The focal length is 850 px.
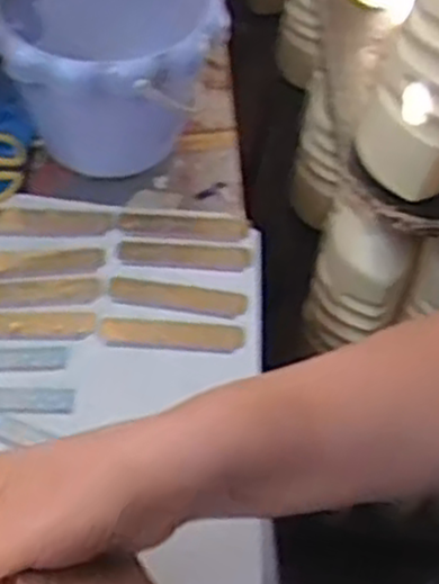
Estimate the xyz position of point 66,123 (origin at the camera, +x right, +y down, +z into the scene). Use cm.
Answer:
(-10.6, -11.5, 60.4)

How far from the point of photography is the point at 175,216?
625 millimetres

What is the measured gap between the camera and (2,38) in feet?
1.859

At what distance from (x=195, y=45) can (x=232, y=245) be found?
0.436 ft

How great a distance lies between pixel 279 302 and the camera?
44.44 inches

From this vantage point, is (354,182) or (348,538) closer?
(348,538)

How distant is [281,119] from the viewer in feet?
3.991

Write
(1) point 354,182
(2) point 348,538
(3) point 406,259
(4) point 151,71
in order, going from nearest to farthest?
(2) point 348,538 → (4) point 151,71 → (1) point 354,182 → (3) point 406,259

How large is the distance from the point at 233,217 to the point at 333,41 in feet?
0.664

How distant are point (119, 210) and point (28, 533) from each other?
1.127ft

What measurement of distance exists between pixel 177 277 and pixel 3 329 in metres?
0.122

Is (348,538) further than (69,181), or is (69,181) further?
(69,181)

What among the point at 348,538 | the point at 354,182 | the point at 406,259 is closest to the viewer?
the point at 348,538

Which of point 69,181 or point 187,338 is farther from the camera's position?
point 69,181

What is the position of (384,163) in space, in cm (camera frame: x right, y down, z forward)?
(11.3, -8.6, 61.2)

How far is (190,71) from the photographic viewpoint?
1.904 ft

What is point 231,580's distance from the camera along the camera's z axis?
440 millimetres

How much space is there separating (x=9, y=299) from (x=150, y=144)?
0.153m

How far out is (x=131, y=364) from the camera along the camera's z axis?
0.538 m

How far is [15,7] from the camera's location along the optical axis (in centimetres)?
64.4

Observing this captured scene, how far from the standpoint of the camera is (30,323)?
1.812 feet

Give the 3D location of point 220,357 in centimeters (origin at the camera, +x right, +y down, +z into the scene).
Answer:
(0.0, 4.2, 54.6)

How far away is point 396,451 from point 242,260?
241 millimetres
